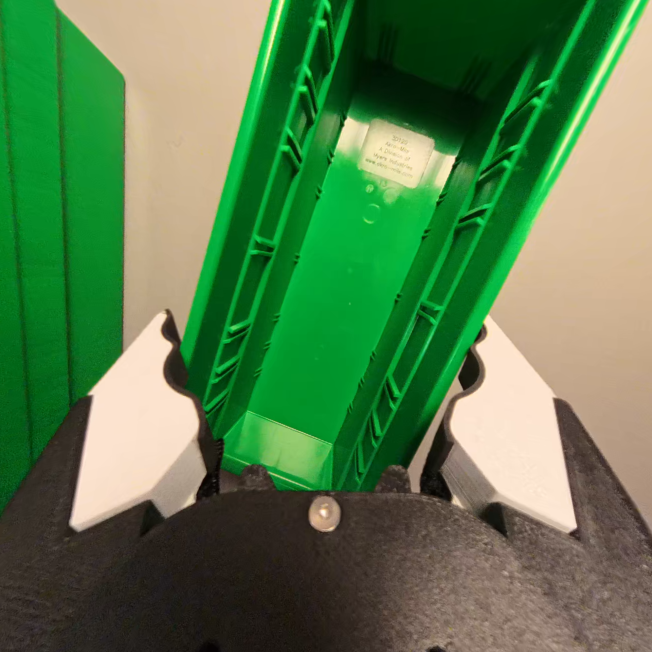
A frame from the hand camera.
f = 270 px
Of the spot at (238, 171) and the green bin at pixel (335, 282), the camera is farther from the green bin at pixel (335, 282).
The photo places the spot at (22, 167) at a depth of 13.4 cm.
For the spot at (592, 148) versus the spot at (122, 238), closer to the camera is the spot at (592, 148).
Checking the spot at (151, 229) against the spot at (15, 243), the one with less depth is the spot at (15, 243).
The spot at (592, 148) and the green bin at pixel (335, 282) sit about 18.0 cm from each other.
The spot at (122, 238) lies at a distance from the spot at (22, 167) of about 7.5 cm.
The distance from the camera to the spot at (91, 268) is 18.4 cm.
